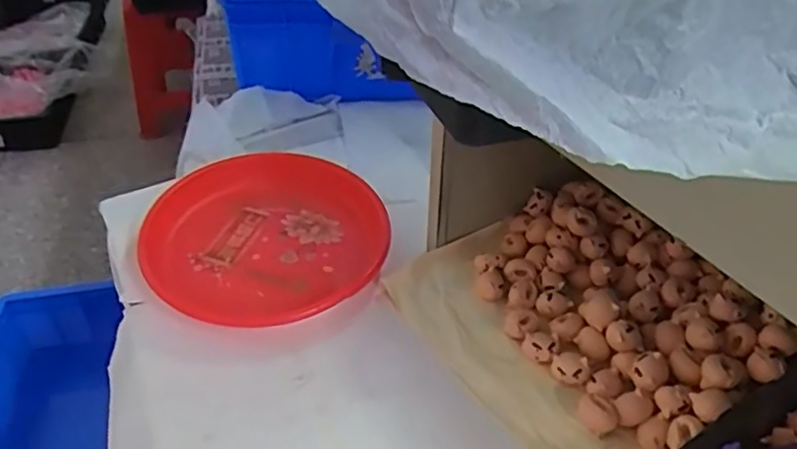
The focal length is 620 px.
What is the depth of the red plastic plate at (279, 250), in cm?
63.0
